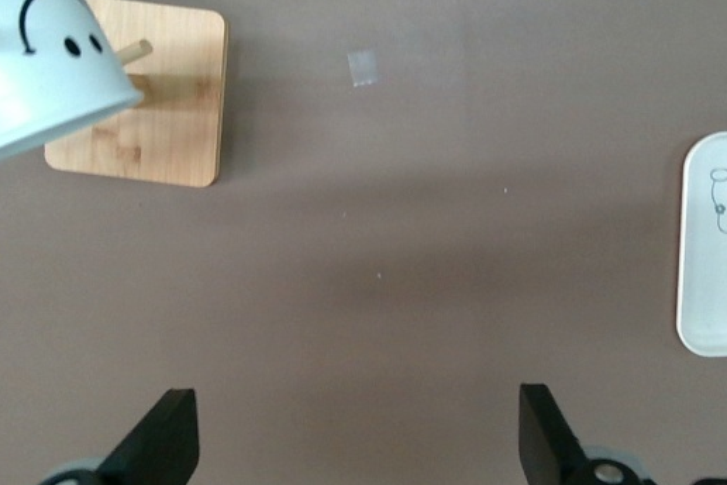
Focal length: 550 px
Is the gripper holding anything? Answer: No, there is nothing between the gripper's fingers.
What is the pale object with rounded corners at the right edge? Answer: A white tray or plate
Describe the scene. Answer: A plain brownish-grey surface fills most of the view, with two black gripper fingers at the bottom edge. At the upper left, a white cup with a simple face drawn on it sits over a light wooden base with a peg. A pale tray-like object with a line drawing is partly visible at the right, and a small piece of clear tape is near the top.
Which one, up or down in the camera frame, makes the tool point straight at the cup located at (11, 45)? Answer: up
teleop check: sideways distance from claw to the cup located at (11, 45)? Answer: 151 mm to the left
